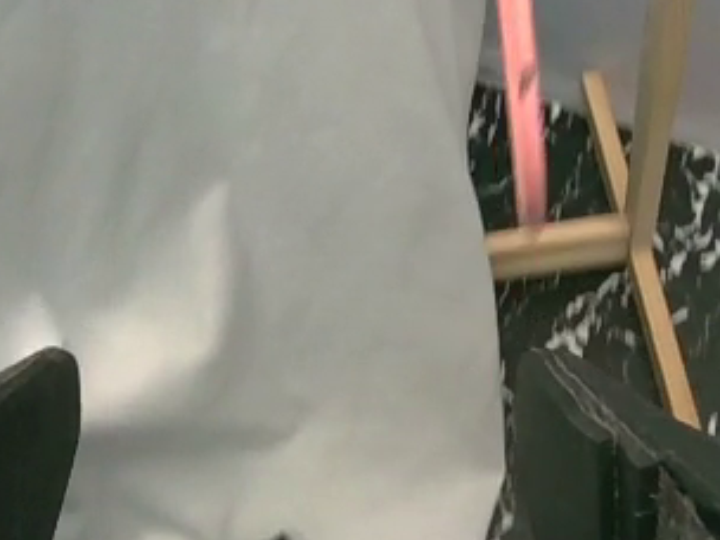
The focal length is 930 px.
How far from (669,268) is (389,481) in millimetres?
219

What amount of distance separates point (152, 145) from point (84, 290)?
0.216 ft

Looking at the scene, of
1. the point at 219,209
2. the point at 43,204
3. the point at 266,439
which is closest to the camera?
the point at 43,204

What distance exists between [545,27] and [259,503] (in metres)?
0.363

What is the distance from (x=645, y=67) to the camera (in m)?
0.442

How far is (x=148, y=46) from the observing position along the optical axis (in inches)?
13.79

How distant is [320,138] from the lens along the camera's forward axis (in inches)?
16.52

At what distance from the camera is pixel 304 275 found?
0.465 m

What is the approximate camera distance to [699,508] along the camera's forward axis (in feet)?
0.272

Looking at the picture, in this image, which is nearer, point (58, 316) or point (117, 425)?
point (58, 316)

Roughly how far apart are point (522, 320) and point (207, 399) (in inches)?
8.52

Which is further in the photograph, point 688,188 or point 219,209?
point 688,188

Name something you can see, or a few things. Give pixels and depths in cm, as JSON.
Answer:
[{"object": "white shirt", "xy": [65, 41], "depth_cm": 31.8}]

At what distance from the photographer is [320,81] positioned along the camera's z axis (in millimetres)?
402

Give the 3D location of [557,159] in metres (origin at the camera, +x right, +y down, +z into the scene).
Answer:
(0.134, -0.075, 0.634)

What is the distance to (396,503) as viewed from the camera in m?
0.516

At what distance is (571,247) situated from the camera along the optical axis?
564 mm

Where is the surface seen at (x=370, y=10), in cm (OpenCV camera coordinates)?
(0.4, -10.8, 38.7)
